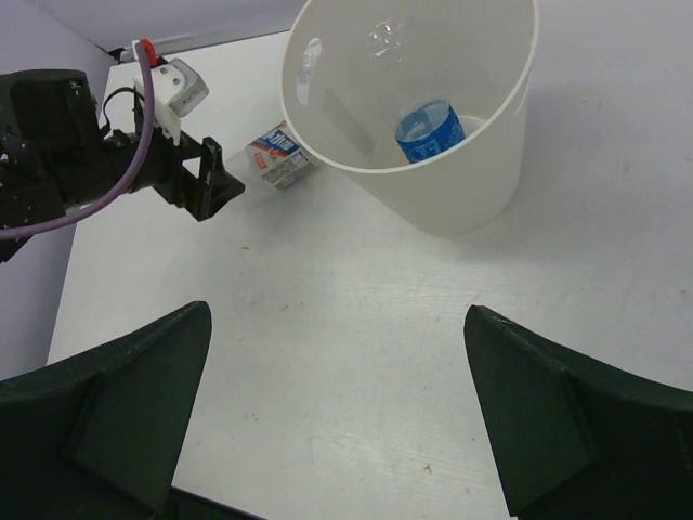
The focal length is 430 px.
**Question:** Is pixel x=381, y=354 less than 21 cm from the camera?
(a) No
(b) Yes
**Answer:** a

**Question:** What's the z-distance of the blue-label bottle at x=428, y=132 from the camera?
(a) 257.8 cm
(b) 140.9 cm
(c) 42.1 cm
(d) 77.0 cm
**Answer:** c

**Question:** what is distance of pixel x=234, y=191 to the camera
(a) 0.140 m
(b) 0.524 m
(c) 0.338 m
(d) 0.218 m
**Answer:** b

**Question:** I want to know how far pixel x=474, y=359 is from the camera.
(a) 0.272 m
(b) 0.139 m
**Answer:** b

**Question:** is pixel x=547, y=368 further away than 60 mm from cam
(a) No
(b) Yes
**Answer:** b

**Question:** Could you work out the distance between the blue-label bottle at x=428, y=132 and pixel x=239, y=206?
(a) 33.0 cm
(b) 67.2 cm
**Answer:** a

